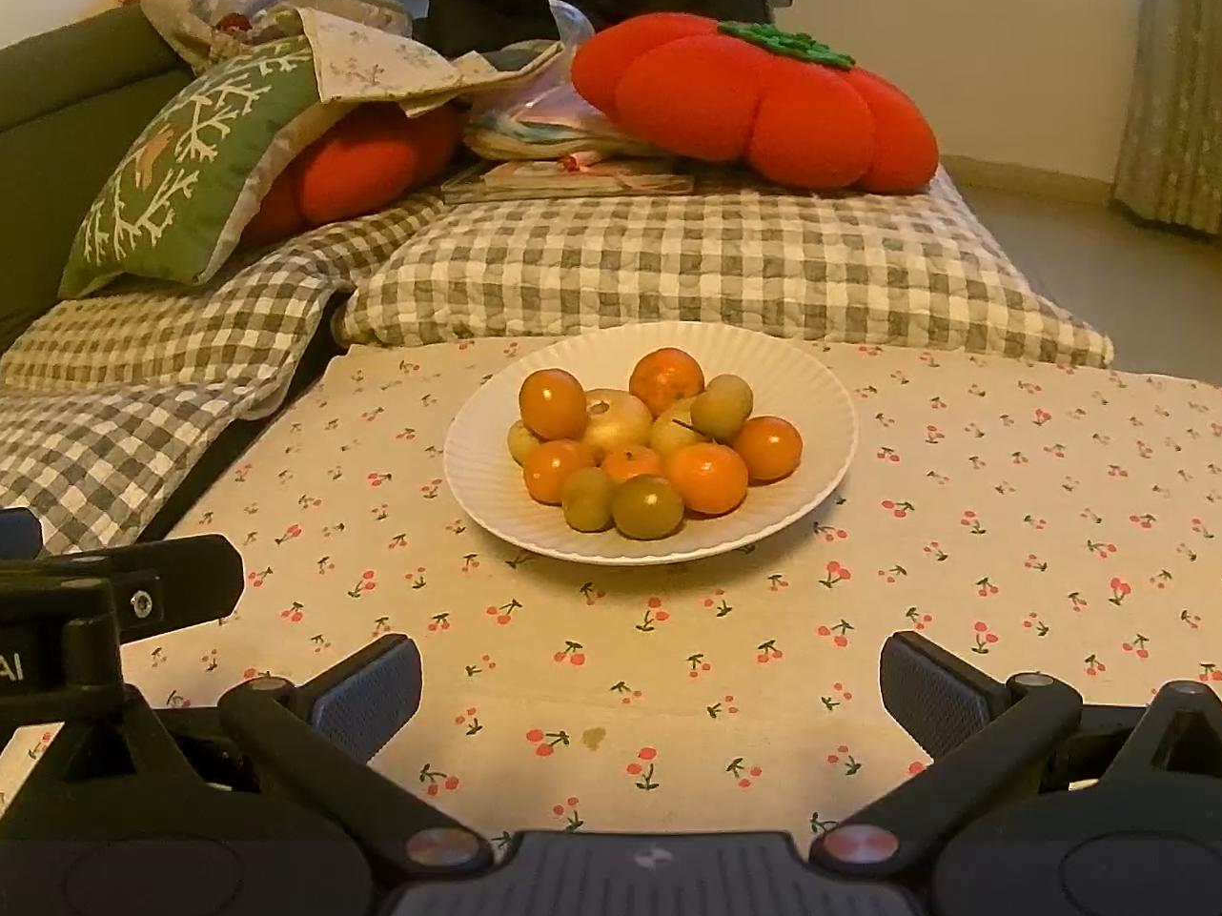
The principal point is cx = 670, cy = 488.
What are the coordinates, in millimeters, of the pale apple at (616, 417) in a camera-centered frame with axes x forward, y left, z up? 363, 18, 29
